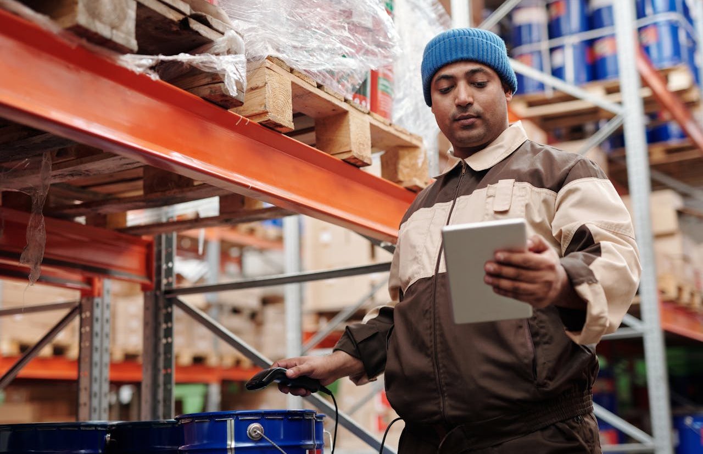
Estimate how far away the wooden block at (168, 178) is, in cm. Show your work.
Edge pixels: (142, 181), (195, 181)
True span ≈ 19.1 cm
Span in the image = 195 - 142 = 53 px
Focal length ≈ 780 px
Distance from the camera = focal length × true span / span in the image = 780 × 19.1 / 53 = 281.1 cm
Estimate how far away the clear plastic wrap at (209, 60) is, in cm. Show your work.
Edge pixels: (123, 65), (241, 36)
True span ≈ 31.8 cm
Span in the image = √((241 - 123)² + (65 - 36)²) = 122 px
Distance from the camera = focal length × true span / span in the image = 780 × 31.8 / 122 = 203.3 cm
